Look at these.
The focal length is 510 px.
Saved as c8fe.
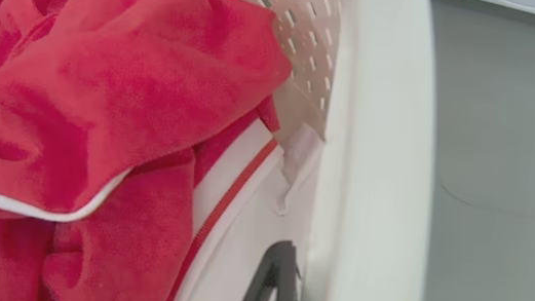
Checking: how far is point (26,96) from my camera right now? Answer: ~15.2 cm
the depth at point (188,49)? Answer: ~16.3 cm
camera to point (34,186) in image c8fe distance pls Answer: ~14.5 cm
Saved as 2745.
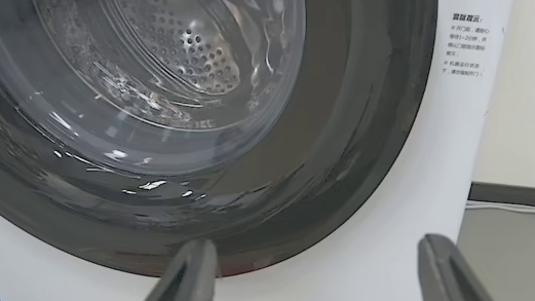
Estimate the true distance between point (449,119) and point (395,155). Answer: ~6.7 cm
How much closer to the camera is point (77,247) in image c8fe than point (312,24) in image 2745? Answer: 22.9 cm
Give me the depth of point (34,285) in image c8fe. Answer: ~15.5 cm
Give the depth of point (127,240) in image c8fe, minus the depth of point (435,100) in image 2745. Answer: -25.9 cm
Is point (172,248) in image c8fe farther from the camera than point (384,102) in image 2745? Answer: No
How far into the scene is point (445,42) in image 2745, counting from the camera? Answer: ~39.2 cm
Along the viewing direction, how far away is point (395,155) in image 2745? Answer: ~39.6 cm
